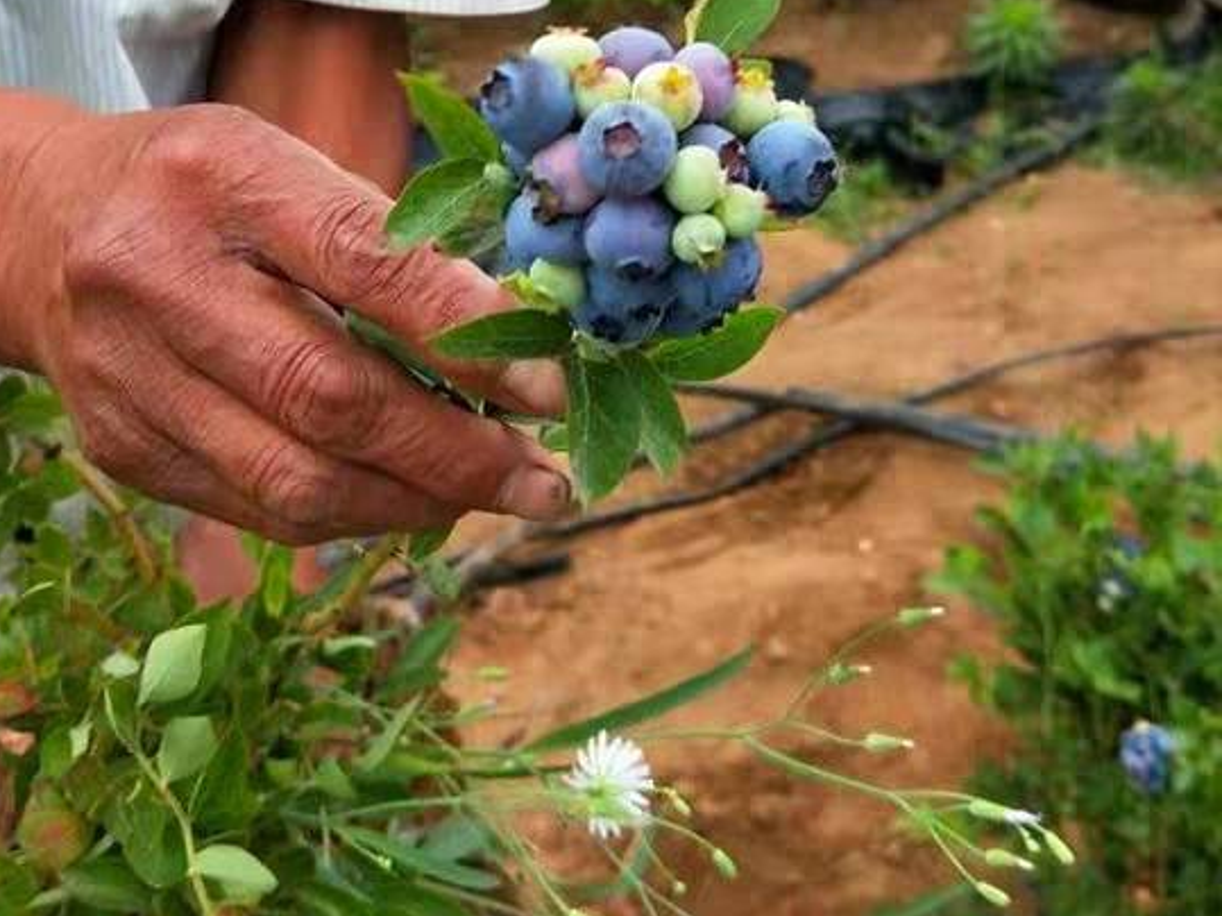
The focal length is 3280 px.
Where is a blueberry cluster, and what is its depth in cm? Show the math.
Position in the image: (647, 177)
Edges: (479, 105), (810, 214)
Apparent size = sqrt((810 - 479)**2 + (214 - 105)**2) = 348 px
Real size ~ 7.3 cm
Depth = focal length * real size / apparent size = 3280 * 7.3 / 348 = 68.8 cm
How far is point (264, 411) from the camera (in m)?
0.810
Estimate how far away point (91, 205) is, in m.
0.828
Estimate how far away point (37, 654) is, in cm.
95.0
